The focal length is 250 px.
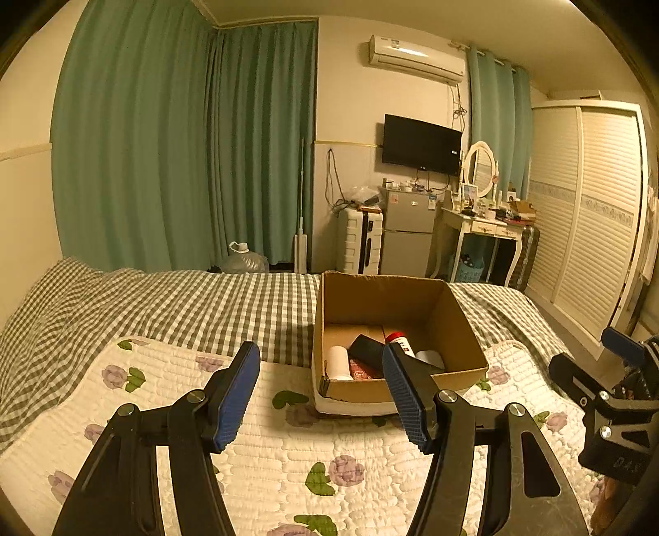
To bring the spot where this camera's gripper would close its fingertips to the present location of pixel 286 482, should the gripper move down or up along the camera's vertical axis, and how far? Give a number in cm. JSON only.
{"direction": "down", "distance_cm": 18.5}

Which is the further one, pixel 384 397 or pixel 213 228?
pixel 213 228

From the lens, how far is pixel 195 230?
1.772 meters

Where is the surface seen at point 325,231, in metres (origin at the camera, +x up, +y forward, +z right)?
(0.445, 2.177, 0.059)

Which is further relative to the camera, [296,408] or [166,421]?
[296,408]

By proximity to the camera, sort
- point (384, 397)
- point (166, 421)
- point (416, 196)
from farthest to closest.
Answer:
point (416, 196) > point (384, 397) > point (166, 421)

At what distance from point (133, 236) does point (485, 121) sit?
9.398 ft

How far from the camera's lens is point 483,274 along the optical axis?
2228mm

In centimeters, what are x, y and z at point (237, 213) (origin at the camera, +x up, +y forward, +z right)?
(60.2, 209.7, -70.9)

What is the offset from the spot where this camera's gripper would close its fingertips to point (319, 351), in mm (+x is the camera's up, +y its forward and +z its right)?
(-40, 140, 1)

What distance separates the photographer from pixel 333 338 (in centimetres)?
41.5

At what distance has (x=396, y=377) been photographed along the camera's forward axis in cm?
9.4

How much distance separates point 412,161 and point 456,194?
467mm

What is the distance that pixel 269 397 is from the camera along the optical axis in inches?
12.37

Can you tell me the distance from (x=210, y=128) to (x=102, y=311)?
1951mm

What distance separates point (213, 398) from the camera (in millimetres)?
73

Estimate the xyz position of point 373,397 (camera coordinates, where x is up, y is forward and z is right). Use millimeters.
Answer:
(-127, 256, 60)

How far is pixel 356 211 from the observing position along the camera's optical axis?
5.532 ft

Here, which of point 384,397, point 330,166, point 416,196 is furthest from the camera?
point 330,166

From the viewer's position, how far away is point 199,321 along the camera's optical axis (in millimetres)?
416

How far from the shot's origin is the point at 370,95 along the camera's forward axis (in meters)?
1.667

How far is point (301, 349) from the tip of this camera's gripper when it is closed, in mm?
274

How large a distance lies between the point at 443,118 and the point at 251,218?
196.5cm

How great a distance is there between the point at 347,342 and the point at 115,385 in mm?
374

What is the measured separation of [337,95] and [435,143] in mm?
918

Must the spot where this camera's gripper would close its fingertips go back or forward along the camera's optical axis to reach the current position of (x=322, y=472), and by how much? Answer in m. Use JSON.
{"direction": "forward", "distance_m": 0.099}
